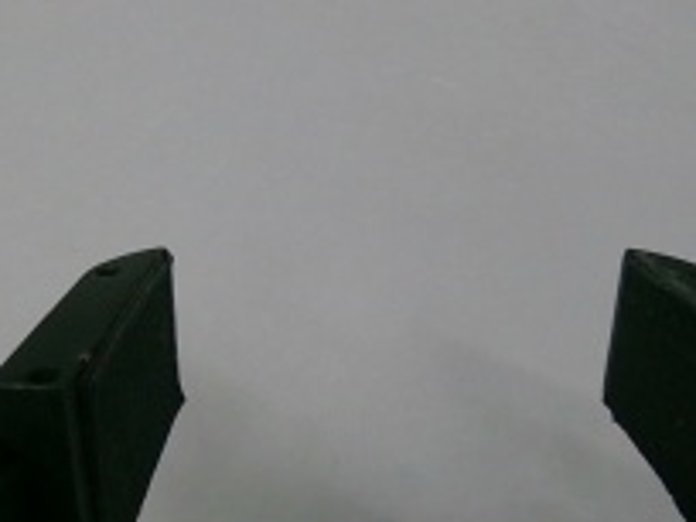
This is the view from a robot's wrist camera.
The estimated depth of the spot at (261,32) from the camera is 24.2 centimeters.
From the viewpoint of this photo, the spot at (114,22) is 24.1 centimeters away.
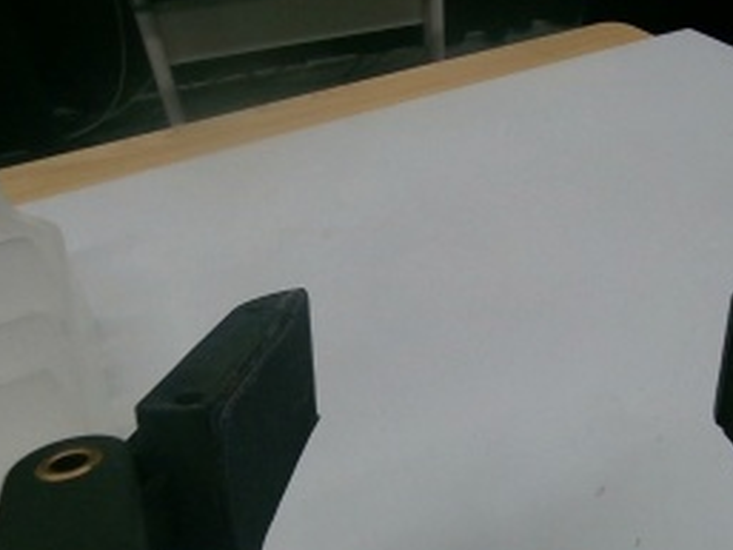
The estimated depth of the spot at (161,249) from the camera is 35.7 centimeters.
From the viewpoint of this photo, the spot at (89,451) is 7.1 centimeters away.
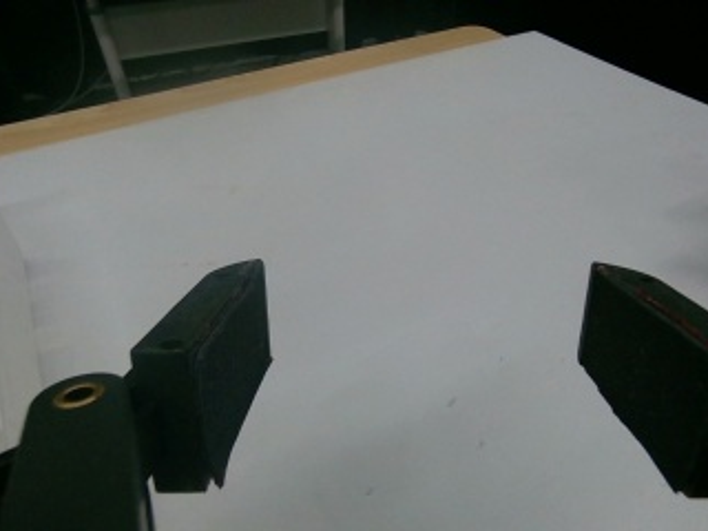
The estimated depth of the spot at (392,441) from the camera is 20.2 centimeters.
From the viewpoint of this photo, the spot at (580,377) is 22.3 centimeters away.
